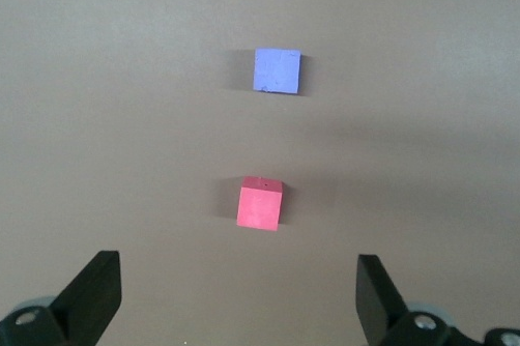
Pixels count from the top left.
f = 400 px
**Question:** What's the straight-line gap from fingertip to the block @ (259,203) (inches)? Roughly is fine.
**Answer:** 16

